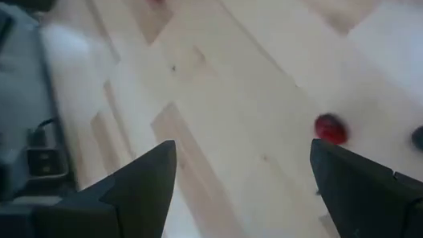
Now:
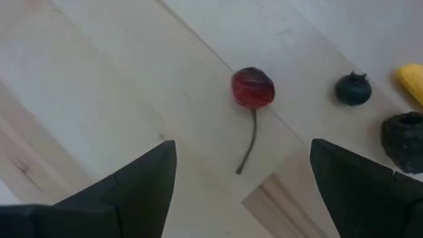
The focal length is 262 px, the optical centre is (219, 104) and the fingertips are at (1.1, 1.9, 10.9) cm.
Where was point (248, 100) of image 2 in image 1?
[326, 138]
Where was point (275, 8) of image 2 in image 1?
[361, 67]
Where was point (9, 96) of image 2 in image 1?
[180, 119]
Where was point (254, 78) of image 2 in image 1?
[329, 122]
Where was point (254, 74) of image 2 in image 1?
[329, 119]
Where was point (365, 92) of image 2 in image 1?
out of view
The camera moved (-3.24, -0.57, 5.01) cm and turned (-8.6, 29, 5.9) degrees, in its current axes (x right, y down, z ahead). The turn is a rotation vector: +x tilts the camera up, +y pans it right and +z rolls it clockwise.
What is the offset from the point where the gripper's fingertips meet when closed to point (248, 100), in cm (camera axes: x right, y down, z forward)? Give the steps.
Same point in image 1: (326, 138)
Lens distortion: small
With the camera's turn undone = (326, 138) rotated by (8.6, -29, -5.9) degrees = (188, 93)
Shift in x = 188 - 248 = -60 px
Pixels from centre = 188 - 219 = -31 px
Depth = (focal length × move right - pixels from centre × move ahead) / shift = (262 × (-3.24) - (-31) × 5.01) / (-60) = (-848.88 - (-155.31)) / (-60) = -693.57 / (-60) = 11.6 cm
Right of the camera = (x - centre x) × depth / focal length = (248 - 219) × 11.6 / 262 = 1.3 cm
Down from the camera = (y - centre y) × depth / focal length = (100 - 104) × 11.6 / 262 = -0.2 cm
Offset = (right, down, depth) - fingertips = (1.3, -0.2, 11.6) - (1.1, 1.9, 10.9) = (0.2, -2.1, 0.7) cm
Between the fingers? maybe
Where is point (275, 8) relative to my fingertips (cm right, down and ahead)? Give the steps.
Same point in image 1: (361, 67)
Lens distortion: small
With the camera's turn undone = (361, 67) rotated by (8.6, -29, -5.9) degrees = (213, 25)
Shift in x = 213 - 275 = -62 px
Pixels from centre = 213 - 219 = -6 px
Depth = (focal length × move right - pixels from centre × move ahead) / shift = (262 × (-3.24) - (-6) × 5.01) / (-62) = (-848.88 - (-30.06)) / (-62) = -818.82 / (-62) = 13.2 cm
Right of the camera = (x - centre x) × depth / focal length = (275 - 219) × 13.2 / 262 = 2.8 cm
Down from the camera = (y - centre y) × depth / focal length = (8 - 104) × 13.2 / 262 = -4.8 cm
Offset = (right, down, depth) - fingertips = (2.8, -4.8, 13.2) - (1.1, 1.9, 10.9) = (1.7, -6.7, 2.3) cm
Between the fingers? no
